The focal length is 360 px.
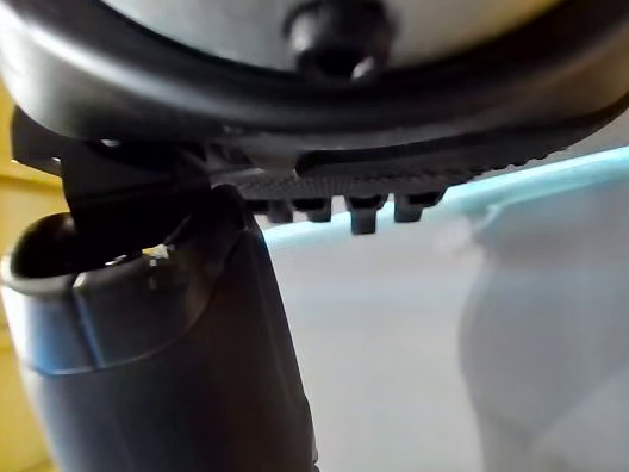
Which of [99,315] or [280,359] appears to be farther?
[280,359]

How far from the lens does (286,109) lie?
0.189ft

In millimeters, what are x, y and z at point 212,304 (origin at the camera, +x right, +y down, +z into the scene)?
(-18, 12, 63)

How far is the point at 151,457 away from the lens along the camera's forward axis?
0.065 m

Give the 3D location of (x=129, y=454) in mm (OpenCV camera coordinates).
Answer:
(-35, 41, 65)

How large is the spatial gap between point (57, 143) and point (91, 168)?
1.1cm

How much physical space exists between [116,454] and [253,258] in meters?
0.045

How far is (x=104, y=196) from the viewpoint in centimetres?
6.9

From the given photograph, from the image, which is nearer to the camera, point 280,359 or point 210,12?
point 210,12

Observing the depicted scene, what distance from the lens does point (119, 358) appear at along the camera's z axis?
59mm

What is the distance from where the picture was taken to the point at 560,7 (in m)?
0.053

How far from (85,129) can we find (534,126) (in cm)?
7.8

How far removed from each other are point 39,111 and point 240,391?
0.061m

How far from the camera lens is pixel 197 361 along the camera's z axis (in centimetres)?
6.1

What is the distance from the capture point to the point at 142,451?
0.065 m

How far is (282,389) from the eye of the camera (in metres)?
0.081

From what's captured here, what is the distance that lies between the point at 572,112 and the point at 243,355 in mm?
73

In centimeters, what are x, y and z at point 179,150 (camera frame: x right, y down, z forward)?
(-2.5, -1.6, 6.6)

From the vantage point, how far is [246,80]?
0.188 feet
